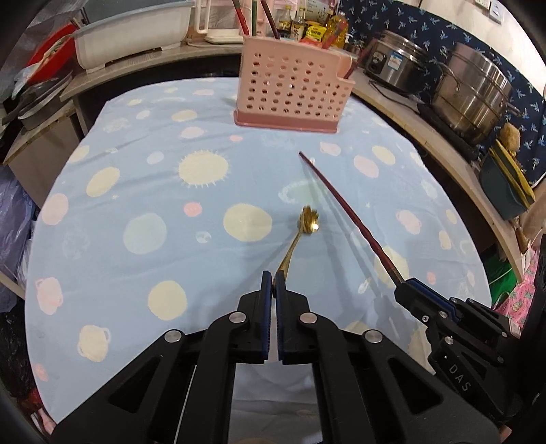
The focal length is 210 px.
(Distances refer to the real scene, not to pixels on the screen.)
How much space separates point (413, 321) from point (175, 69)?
0.833 meters

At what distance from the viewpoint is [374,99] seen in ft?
1.588

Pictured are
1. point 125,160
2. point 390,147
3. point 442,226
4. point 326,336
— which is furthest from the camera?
point 390,147

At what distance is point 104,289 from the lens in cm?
13.8

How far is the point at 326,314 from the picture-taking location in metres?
0.168

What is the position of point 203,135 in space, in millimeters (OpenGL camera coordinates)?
(-103, 128, -280)

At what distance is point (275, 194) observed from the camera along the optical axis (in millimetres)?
237

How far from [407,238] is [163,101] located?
1.625 feet

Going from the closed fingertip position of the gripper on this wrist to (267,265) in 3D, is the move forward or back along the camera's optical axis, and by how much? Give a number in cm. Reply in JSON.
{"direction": "forward", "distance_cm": 5.6}

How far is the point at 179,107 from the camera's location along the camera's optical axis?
326 millimetres

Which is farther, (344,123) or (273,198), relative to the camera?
(344,123)

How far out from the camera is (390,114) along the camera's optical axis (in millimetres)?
460

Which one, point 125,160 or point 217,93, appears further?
point 217,93

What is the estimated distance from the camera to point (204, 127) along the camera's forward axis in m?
0.293

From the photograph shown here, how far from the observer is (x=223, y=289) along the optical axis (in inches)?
6.57

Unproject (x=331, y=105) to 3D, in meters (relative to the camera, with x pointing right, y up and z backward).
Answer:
(0.097, 0.196, -0.306)

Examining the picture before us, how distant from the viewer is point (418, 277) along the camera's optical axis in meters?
0.205

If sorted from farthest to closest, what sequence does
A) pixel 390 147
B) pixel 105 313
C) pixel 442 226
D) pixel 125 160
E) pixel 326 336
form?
pixel 390 147 > pixel 442 226 > pixel 125 160 > pixel 105 313 > pixel 326 336

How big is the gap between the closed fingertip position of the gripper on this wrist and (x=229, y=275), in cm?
5.9

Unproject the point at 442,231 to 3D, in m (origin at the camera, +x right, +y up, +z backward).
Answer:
(0.279, -0.016, -0.264)

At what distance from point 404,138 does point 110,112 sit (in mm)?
703

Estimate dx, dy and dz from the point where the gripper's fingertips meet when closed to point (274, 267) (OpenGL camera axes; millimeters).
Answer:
(1, -7, -57)

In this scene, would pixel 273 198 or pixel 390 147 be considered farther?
pixel 390 147

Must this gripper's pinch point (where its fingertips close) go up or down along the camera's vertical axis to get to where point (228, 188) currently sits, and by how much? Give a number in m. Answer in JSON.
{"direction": "up", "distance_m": 0.072}

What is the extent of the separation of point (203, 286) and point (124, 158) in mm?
215

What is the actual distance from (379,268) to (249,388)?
0.173 m

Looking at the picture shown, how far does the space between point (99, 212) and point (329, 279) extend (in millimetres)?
259
